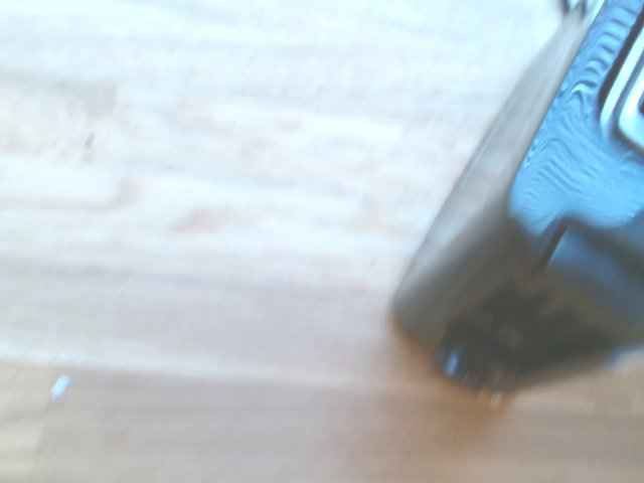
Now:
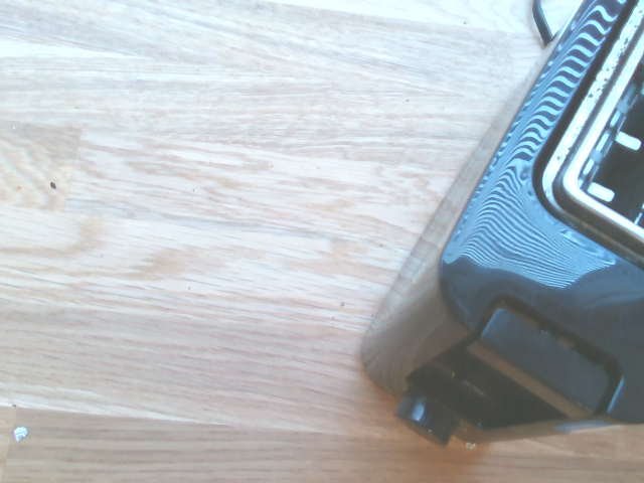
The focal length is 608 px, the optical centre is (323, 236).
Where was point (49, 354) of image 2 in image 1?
[88, 307]
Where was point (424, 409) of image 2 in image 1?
[458, 357]
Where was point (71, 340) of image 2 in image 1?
[110, 294]
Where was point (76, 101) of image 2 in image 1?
[110, 60]
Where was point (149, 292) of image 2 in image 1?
[185, 248]
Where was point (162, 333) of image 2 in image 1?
[198, 288]
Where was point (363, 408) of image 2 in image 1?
[396, 362]
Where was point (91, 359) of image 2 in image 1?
[129, 313]
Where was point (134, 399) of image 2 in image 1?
[172, 352]
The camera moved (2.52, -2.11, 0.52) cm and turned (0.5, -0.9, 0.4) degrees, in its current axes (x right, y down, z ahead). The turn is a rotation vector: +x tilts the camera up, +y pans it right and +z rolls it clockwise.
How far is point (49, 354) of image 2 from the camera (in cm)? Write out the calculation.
Match in image 1: (88, 307)
Lens distortion: small
With the camera's turn undone = (88, 307) rotated by (-0.5, 0.9, -0.4) degrees = (99, 314)
Disparity in x = 99 - 49 = 50 px
Pixels from centre = 99 - 323 = -224 px
Depth = (focal length × move right - pixels from centre × move ahead) / disparity = (608 × 2.52 - (-224) × 0.52) / 50 = (1532.16 - (-116.48)) / 50 = 1648.64 / 50 = 33.0 cm
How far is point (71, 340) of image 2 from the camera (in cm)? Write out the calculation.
Match in image 1: (110, 294)
Lens distortion: small
With the camera's turn undone = (110, 294) rotated by (-0.5, 0.9, -0.4) degrees = (121, 300)
Disparity in x = 121 - 71 = 50 px
Pixels from centre = 121 - 323 = -202 px
Depth = (focal length × move right - pixels from centre × move ahead) / disparity = (608 × 2.52 - (-202) × 0.52) / 50 = (1532.16 - (-105.04)) / 50 = 1637.2 / 50 = 32.7 cm
